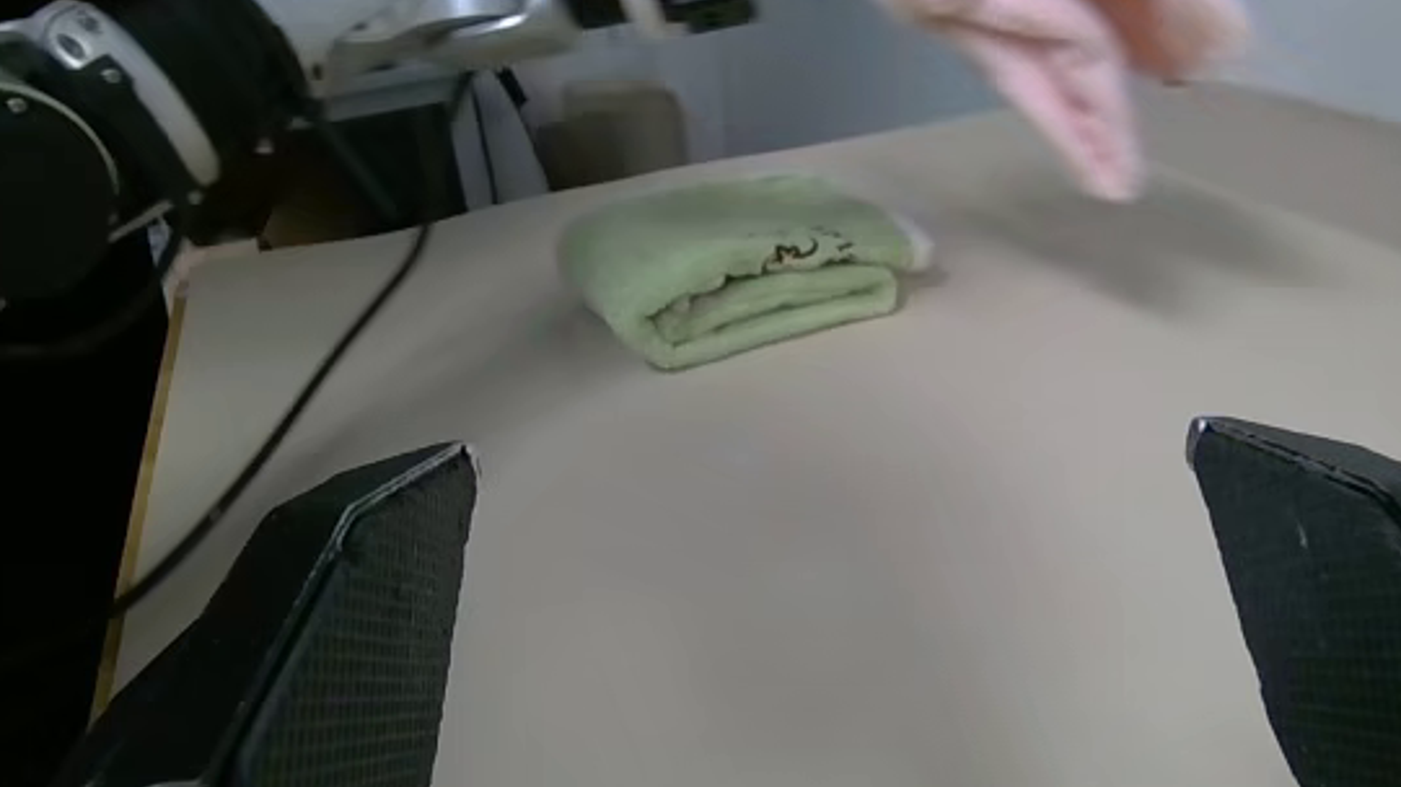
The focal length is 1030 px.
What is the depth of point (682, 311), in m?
0.446
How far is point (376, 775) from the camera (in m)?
0.072
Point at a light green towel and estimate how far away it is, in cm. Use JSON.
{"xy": [710, 270], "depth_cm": 45.2}
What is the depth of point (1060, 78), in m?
0.364
